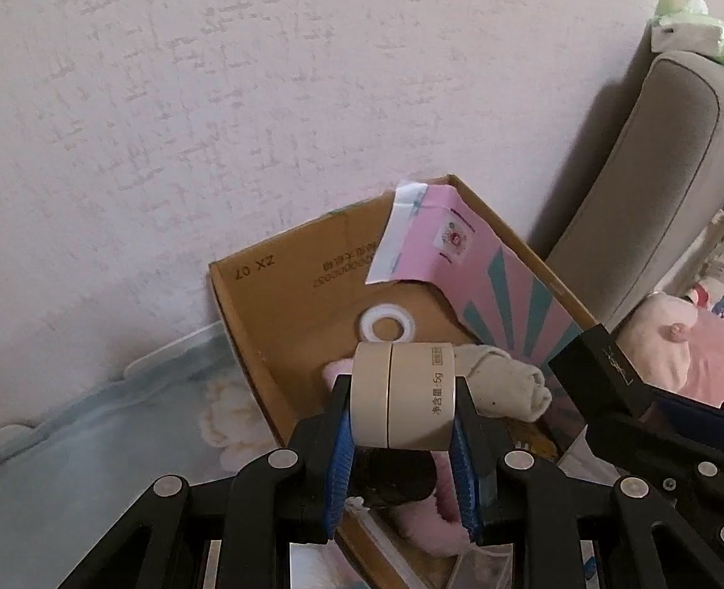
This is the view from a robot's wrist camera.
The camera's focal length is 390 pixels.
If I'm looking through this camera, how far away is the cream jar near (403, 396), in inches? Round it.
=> 4 inches
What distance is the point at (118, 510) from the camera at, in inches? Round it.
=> 7 inches
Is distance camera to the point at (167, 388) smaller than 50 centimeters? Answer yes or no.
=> Yes
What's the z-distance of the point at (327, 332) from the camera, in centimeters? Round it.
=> 29 centimeters
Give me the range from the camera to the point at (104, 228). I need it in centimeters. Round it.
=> 17 centimeters
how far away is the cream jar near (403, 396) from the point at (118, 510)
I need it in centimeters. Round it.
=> 23 centimeters
